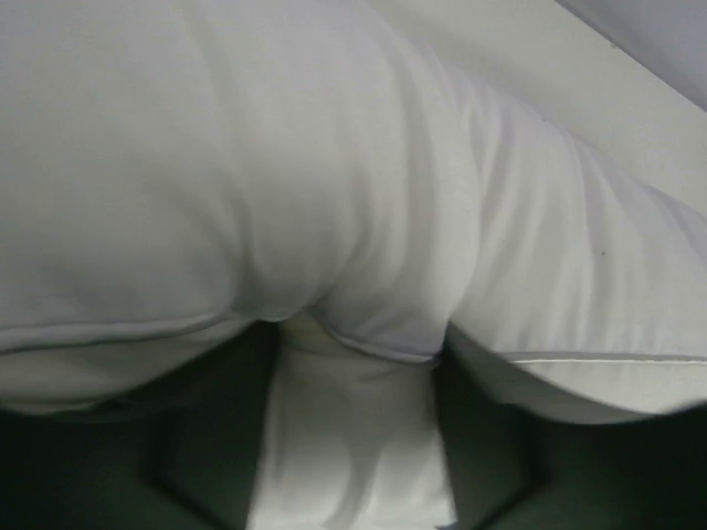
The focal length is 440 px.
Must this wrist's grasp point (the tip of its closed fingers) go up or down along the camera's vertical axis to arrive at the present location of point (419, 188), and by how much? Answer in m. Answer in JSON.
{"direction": "up", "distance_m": 0.046}

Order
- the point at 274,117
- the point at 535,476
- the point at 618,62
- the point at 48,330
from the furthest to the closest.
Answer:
the point at 618,62
the point at 274,117
the point at 48,330
the point at 535,476

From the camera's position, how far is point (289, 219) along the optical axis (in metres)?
0.119

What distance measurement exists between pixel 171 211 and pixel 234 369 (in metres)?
0.041

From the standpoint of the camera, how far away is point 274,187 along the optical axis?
0.117 m

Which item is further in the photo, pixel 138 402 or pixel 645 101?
pixel 645 101

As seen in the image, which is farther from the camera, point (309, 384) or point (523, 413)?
point (309, 384)

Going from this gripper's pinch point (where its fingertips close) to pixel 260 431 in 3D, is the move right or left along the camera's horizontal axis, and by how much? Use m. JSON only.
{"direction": "left", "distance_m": 0.025}

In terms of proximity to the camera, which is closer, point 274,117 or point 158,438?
point 158,438

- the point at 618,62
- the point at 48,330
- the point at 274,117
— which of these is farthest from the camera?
the point at 618,62

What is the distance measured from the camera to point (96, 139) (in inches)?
3.99

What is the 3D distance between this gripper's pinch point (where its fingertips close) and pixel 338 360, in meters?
0.027

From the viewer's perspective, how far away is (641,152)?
21.89 inches

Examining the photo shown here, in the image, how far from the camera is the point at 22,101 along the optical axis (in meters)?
0.096

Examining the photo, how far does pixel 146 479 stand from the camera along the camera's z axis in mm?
59

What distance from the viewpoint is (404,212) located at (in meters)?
0.142

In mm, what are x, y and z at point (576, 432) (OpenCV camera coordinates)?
(25, 18, 49)

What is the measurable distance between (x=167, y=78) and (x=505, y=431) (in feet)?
0.366

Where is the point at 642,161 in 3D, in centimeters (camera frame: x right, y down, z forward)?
(37.3, -14.4, 56.0)

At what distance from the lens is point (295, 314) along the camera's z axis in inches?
4.88

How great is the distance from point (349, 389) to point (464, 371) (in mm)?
38

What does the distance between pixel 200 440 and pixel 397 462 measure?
0.069 metres

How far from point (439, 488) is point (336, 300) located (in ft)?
0.224

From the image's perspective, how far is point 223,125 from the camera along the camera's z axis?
113 millimetres

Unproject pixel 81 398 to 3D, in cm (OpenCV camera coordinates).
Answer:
(-6.0, 2.8, 9.4)

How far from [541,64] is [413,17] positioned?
0.534 ft

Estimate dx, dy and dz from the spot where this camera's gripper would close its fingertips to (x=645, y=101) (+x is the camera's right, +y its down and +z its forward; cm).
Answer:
(36.5, -23.2, 38.9)
